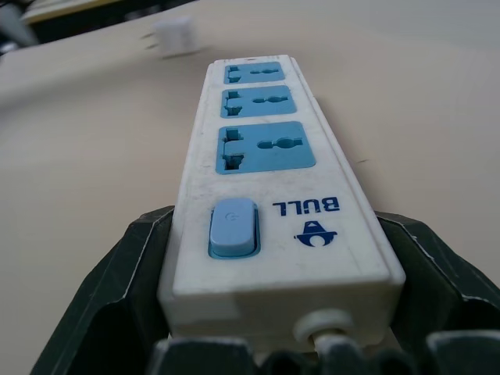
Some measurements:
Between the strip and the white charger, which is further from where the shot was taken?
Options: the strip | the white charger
the white charger
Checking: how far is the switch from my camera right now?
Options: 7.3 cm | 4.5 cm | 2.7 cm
7.3 cm
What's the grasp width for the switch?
1.2 cm
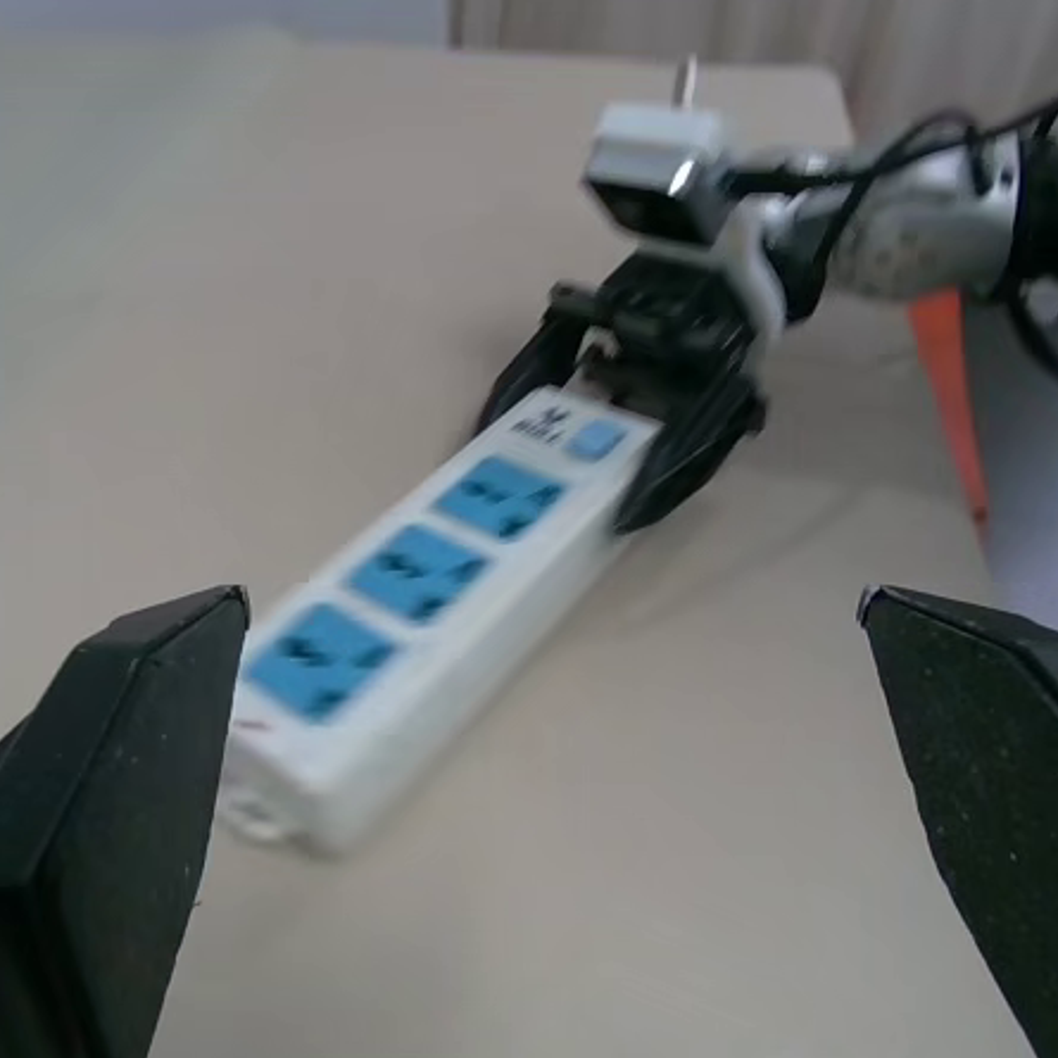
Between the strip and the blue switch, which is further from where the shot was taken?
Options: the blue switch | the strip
the blue switch
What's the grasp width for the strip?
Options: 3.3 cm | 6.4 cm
6.4 cm
